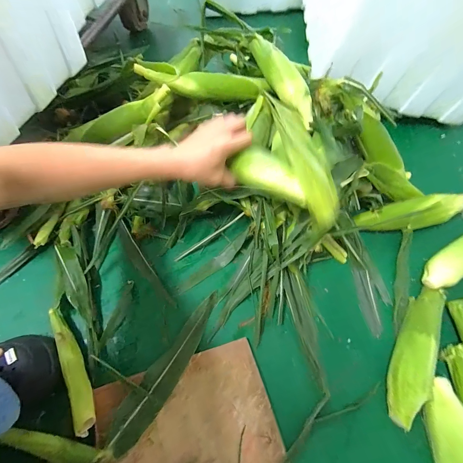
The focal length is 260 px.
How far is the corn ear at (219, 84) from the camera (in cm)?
60.0
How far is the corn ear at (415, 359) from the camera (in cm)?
45.1
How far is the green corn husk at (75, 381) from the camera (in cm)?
42.9
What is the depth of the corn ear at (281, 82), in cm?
57.0
